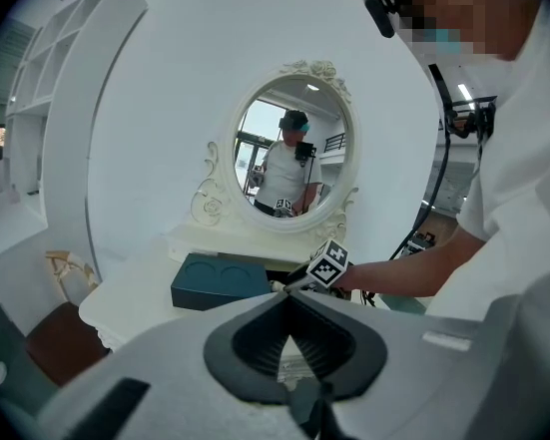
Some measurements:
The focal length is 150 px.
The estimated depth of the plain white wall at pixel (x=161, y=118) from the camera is 43.5 cm.
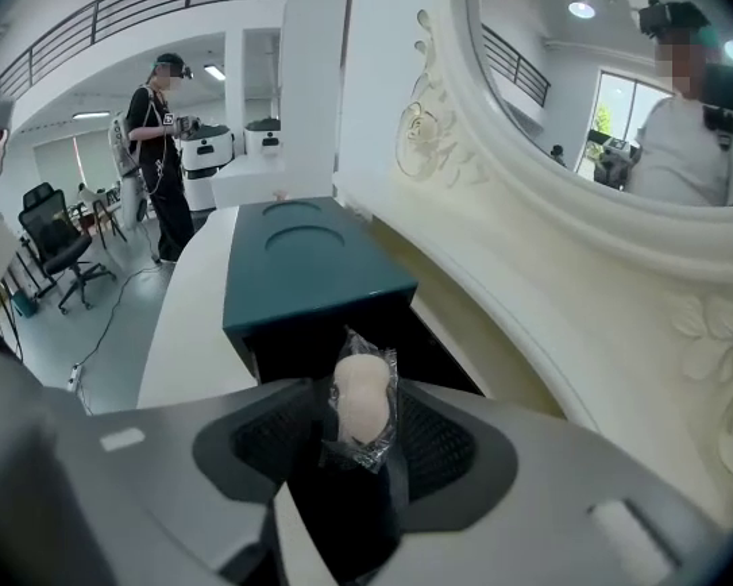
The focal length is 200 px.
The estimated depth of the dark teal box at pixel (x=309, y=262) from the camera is 17.7 cm.
